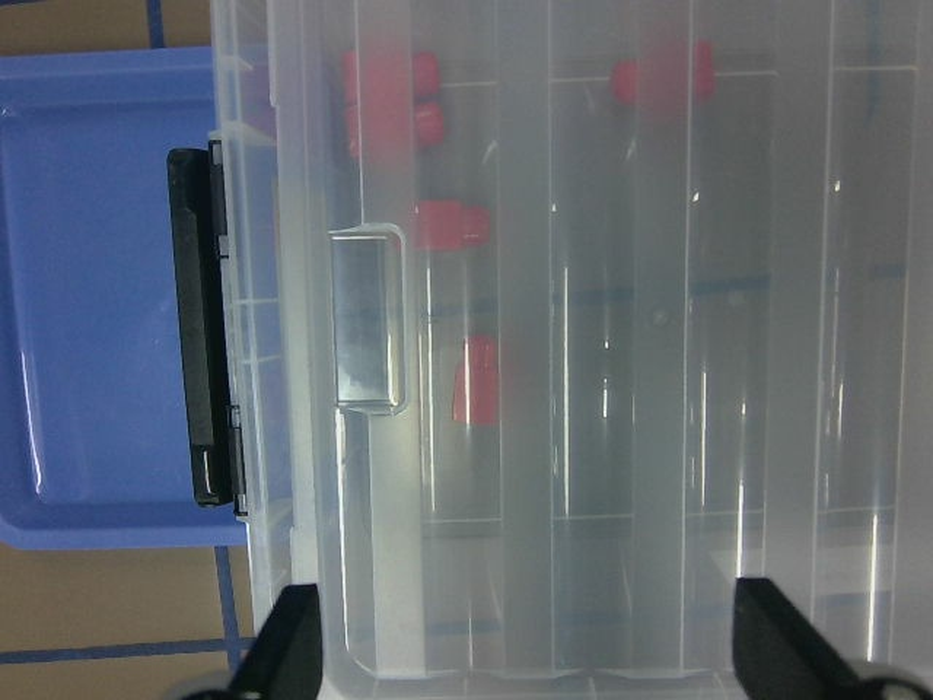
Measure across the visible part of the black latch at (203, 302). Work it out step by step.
Actual span: about 17.1 cm
Edge pixels: (193, 150), (218, 504)
Span in the image = sqrt((218 - 193)^2 + (504 - 150)^2) = 355 px
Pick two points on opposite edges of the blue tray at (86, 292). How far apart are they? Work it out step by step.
Actual span: about 33.3 cm
Edge pixels: (103, 55), (122, 546)
Span in the image = sqrt((122 - 103)^2 + (546 - 55)^2) = 491 px
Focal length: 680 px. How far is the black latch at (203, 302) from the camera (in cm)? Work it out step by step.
Distance from the camera = focal length * actual span / span in the image = 680 * 17.1 / 355 = 32.8 cm
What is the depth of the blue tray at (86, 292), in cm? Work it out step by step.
Distance from the camera = focal length * actual span / span in the image = 680 * 33.3 / 491 = 46.1 cm
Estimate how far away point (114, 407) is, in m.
0.484
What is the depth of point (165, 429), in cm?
48.4
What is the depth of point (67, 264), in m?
0.474
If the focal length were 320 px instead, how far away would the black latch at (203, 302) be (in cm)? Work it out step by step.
Distance from the camera = focal length * actual span / span in the image = 320 * 17.1 / 355 = 15.4 cm
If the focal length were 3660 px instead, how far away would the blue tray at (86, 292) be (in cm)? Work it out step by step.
Distance from the camera = focal length * actual span / span in the image = 3660 * 33.3 / 491 = 248.2 cm
